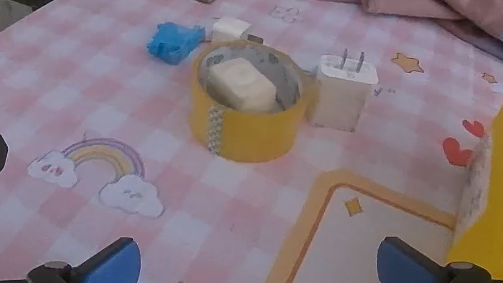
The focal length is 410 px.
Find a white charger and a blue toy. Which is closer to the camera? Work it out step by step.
White charger: pixel (342, 97), depth ≈ 30.7 cm
Blue toy: pixel (171, 41), depth ≈ 35.6 cm
Comparison: 30.7 < 35.6
Closer: white charger
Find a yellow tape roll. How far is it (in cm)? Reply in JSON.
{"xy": [248, 117], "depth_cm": 26.8}
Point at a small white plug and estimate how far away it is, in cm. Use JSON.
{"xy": [231, 30], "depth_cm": 37.0}
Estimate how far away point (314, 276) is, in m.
0.239
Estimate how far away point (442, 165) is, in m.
0.318
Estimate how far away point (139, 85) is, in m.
0.340
